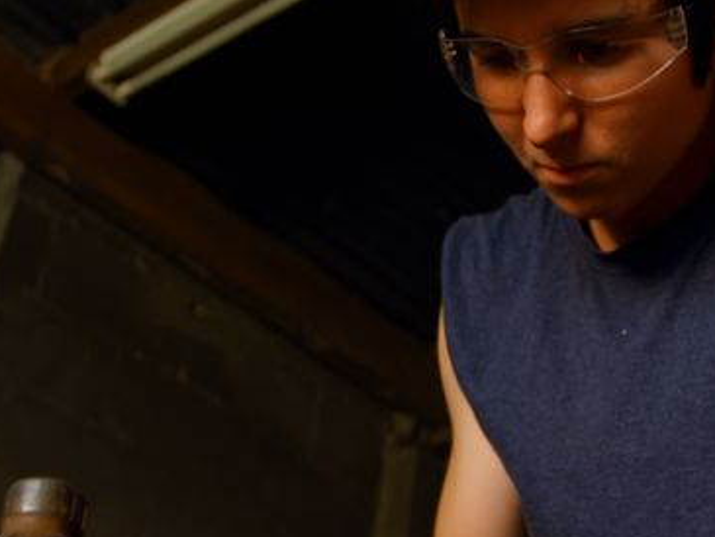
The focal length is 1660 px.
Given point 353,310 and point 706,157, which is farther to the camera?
point 353,310

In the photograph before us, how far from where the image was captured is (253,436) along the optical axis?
168 inches

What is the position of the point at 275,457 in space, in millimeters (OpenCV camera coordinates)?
(-214, 494, 4315)

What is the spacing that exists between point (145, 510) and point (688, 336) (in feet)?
9.16

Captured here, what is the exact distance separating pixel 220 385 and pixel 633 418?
3045 mm

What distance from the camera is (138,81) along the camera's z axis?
3.77 m

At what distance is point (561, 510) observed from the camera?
51.0 inches

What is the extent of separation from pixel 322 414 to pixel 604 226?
10.5 ft

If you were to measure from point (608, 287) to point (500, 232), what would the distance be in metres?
0.19

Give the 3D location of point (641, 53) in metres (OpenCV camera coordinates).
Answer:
(0.22, -0.16, 1.26)

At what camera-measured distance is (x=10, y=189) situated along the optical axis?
3919mm

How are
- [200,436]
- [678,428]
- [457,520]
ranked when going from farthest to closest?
[200,436] > [457,520] > [678,428]

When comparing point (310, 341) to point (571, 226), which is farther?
point (310, 341)

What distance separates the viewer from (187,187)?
420cm

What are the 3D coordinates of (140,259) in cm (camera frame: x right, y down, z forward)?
(-55, -2, 417)

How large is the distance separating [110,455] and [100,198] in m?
0.64

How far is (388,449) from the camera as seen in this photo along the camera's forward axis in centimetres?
466

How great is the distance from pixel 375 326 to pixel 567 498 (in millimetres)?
3297

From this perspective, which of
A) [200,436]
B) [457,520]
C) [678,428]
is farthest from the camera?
[200,436]

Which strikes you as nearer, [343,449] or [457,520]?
[457,520]

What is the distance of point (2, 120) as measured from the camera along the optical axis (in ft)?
12.6

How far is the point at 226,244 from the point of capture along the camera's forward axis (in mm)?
4257

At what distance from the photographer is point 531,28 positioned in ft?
4.17
